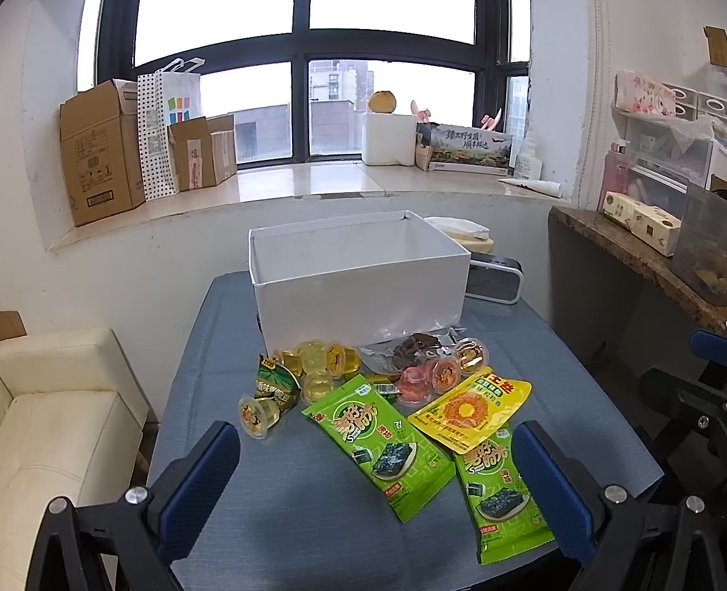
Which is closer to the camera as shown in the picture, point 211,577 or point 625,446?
point 211,577

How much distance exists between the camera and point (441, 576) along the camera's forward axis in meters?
0.189

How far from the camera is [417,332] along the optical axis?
448 mm

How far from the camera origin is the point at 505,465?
26.7 centimetres

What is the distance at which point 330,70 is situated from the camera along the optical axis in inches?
39.66

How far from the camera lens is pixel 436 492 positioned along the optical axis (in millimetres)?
260

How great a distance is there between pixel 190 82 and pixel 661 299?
190.7cm

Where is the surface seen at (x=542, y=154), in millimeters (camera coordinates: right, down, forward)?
(553, -459, 867)

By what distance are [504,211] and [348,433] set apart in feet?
2.278

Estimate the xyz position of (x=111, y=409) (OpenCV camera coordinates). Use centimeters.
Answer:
(-67.3, 27.7, 64.5)

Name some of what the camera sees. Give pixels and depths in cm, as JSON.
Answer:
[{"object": "blue table", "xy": [298, 535], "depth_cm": 22.5}, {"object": "dark wrapped snack", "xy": [415, 344], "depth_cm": 43.4}]

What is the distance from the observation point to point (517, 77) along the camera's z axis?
95.1 centimetres

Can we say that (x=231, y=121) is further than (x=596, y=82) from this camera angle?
Yes

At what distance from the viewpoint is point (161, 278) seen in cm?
68.7

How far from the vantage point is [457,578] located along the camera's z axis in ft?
0.610

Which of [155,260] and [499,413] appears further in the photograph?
[155,260]

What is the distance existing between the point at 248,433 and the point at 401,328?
0.805 ft

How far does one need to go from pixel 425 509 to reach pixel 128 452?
851 mm
